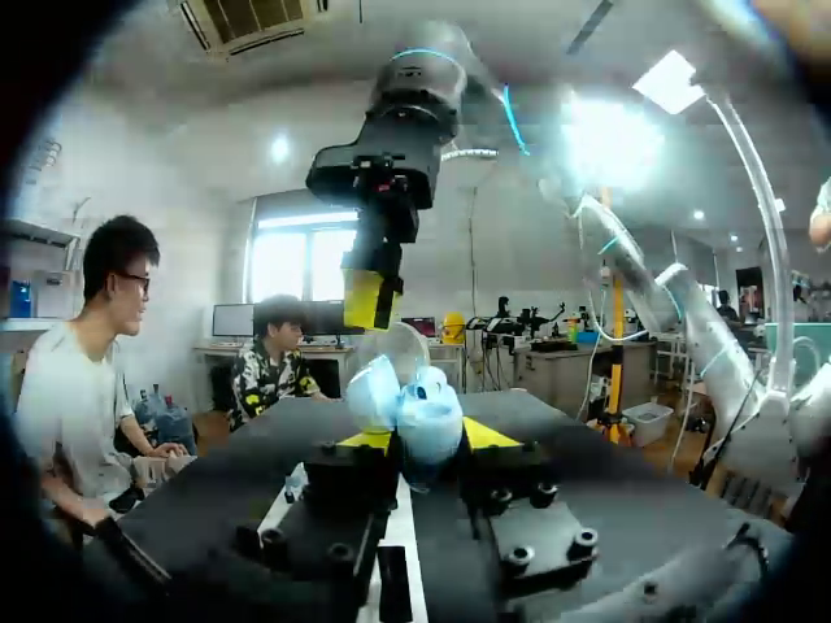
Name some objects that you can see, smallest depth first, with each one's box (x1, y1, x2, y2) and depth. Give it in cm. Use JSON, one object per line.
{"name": "yellow object", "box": [338, 432, 391, 454], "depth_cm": 8.9}
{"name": "yellow object", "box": [343, 269, 401, 330], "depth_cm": 18.5}
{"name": "computer monitor", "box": [212, 304, 253, 337], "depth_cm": 228.1}
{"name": "yellow object", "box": [441, 312, 465, 344], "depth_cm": 233.2}
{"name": "computer monitor", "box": [303, 301, 364, 336], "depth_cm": 242.4}
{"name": "computer monitor", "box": [401, 317, 436, 337], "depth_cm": 257.9}

